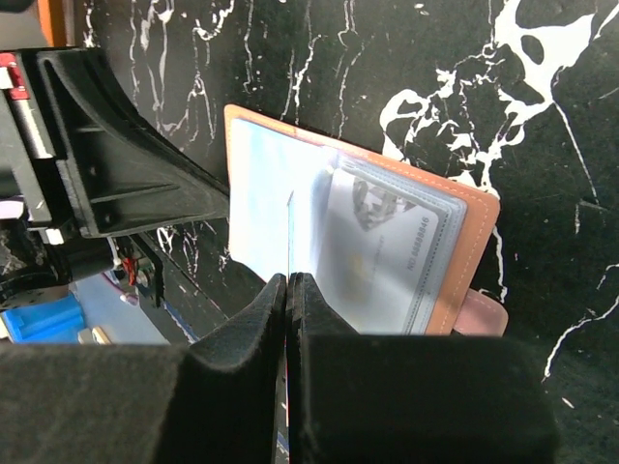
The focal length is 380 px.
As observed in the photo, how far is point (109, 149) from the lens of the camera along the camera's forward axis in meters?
0.212

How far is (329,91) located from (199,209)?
11.3cm

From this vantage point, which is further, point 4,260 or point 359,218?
point 4,260

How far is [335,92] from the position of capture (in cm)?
17.1

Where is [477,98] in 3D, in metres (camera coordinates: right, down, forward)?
(0.058, -0.048, 0.131)

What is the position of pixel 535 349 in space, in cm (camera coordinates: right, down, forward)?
(8.5, 4.3, 14.3)

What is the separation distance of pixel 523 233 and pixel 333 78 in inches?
4.01

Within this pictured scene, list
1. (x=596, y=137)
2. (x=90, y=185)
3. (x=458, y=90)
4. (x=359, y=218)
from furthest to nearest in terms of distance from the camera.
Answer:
1. (x=90, y=185)
2. (x=359, y=218)
3. (x=458, y=90)
4. (x=596, y=137)

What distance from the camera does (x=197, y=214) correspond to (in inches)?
9.43

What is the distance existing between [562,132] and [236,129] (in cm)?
15.1

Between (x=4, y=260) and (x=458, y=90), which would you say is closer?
(x=458, y=90)

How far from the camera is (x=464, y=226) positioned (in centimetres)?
14.2

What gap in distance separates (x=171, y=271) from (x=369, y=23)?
301mm

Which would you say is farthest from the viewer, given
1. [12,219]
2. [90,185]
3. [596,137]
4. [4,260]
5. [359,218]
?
[12,219]

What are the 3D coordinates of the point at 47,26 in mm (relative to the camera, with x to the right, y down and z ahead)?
(-226, -180, 324)

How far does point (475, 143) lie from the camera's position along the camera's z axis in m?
0.136

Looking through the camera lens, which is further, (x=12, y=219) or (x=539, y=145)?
(x=12, y=219)

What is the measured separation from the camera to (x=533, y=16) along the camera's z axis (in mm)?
113

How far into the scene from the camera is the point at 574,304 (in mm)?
129

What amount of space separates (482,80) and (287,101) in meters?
0.097

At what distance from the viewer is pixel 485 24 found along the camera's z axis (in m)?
0.122

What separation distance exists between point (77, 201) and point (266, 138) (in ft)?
0.367

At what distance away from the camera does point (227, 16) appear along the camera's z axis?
0.205 metres
